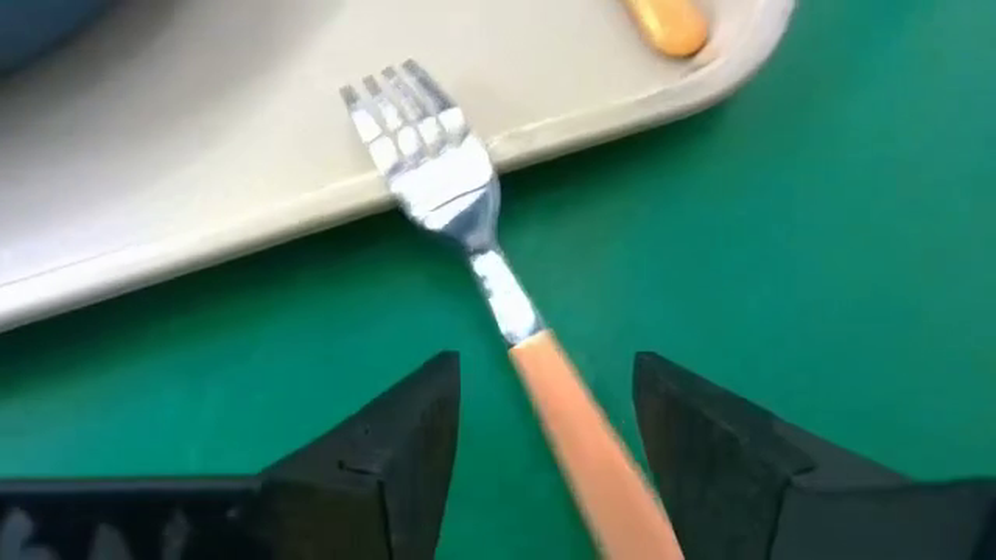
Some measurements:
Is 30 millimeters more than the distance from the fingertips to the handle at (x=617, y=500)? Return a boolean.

False

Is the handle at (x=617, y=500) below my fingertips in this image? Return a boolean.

True.

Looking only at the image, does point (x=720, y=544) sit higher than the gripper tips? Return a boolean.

False.

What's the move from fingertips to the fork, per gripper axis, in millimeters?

Left by 33 millimeters, then up by 42 millimeters, then forward by 59 millimeters.

